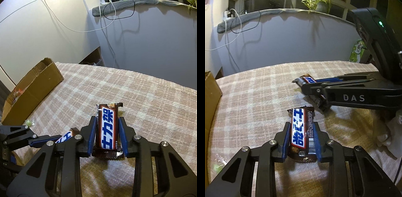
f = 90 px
How far off is the open cardboard box located at (34, 89) from the small green wrapped candy located at (29, 122) in centimetres? Reply in plain English.
distance from the small green wrapped candy located at (29, 122) to the open cardboard box located at (34, 89) is roughly 8.8cm
For the open cardboard box located at (34, 89) and the spot at pixel (146, 96), how much farther from the camera is the first in centimetres? Reply in plain English.
Subtracting the depth of the spot at pixel (146, 96) from that of the open cardboard box located at (34, 89) gives 6.3cm.
Say how far the spot at pixel (169, 47) is from the spot at pixel (95, 117). (Unit: centimetres) Reply in plain English.
The Euclidean distance from the spot at pixel (169, 47) to the spot at pixel (95, 117) measures 54.9cm.
Give me the range from the camera to the spot at pixel (138, 45). (Unit: centimetres) Reply in plain English.
The distance from the camera to the spot at pixel (138, 45) is 47.9cm.
Tell me how far into the scene the small green wrapped candy located at (29, 122) sits, measured from the camera. (Unit: centimetres) Reply in plain English.
The small green wrapped candy located at (29, 122) is at a depth of 18.9cm.
Quick one: depth of the spot at pixel (95, 117) in centimetres? Reply in plain English.
From the lens, the spot at pixel (95, 117) is about 11.4cm away.
Depth of the spot at pixel (158, 62) from the viewer in centimetres? Reply in plain English.
In this image, the depth of the spot at pixel (158, 62) is roughly 47.5cm.
